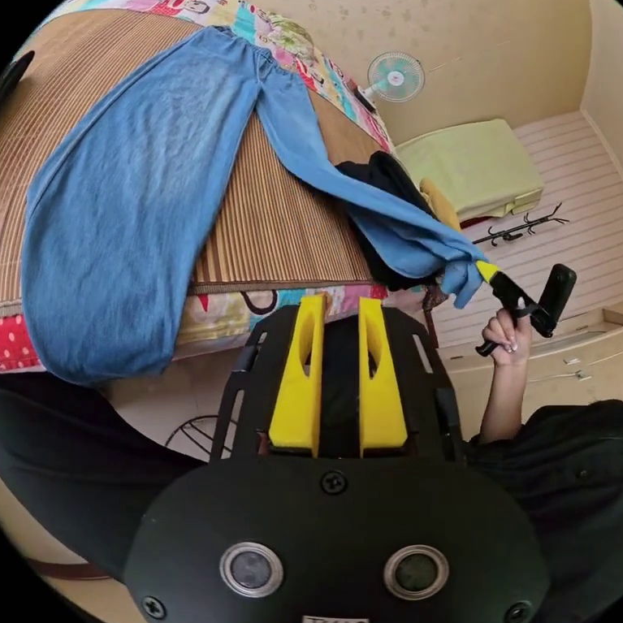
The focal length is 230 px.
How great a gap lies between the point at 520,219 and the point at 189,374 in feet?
9.02

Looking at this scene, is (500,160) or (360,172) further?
(500,160)

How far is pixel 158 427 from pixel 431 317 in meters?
2.54

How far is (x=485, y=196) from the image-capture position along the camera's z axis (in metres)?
1.45

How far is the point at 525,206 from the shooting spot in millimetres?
1400

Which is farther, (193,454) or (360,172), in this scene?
(193,454)

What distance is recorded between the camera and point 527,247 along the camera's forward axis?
149.9 centimetres

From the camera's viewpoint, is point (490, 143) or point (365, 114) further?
point (490, 143)

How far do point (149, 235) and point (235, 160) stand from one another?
0.20 metres

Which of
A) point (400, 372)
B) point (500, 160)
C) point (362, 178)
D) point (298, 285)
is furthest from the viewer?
point (500, 160)

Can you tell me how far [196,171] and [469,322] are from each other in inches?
101.90

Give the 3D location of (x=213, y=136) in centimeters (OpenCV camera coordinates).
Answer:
(-17.3, -28.2, 29.9)

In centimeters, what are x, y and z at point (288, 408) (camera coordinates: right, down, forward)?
(-0.8, 3.2, 7.2)

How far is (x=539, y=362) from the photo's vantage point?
39.97 inches

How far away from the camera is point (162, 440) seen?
2.113ft

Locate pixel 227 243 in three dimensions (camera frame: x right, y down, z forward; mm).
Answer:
(-115, -91, 296)

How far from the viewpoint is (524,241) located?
1.51 m

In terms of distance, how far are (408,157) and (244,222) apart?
2.12 meters

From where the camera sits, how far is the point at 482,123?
130.0 centimetres

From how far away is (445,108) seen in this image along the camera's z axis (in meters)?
1.25

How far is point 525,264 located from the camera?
5.062ft

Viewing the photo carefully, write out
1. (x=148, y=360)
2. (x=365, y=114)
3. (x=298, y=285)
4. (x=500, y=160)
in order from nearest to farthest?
(x=148, y=360) < (x=298, y=285) < (x=365, y=114) < (x=500, y=160)

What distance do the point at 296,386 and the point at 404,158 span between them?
7.653 feet
